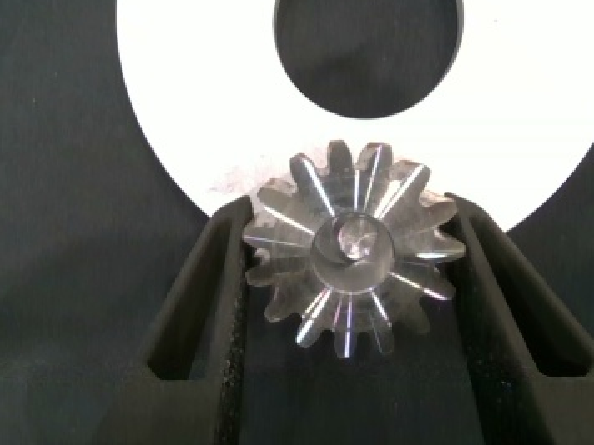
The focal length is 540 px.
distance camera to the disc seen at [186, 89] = 0.149 metres
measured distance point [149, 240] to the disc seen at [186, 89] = 0.047 metres
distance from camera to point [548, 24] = 0.137 metres
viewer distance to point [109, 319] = 0.171 metres
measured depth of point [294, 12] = 0.149 metres
